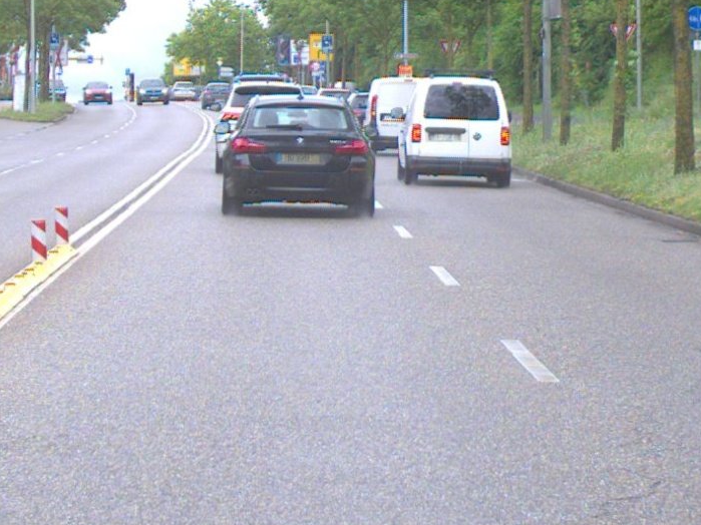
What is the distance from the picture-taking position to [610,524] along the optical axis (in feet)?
39.9

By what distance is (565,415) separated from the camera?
54.0 feet

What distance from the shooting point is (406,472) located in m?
13.7

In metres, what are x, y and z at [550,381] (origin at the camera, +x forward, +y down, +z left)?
(18.25, 0.62, -1.06)

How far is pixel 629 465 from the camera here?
14190 mm

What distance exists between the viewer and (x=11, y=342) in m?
20.5

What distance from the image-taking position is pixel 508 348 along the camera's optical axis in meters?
20.2

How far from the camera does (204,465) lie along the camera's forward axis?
13.9 meters

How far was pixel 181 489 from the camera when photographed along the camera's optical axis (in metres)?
13.0

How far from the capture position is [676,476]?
1385 centimetres
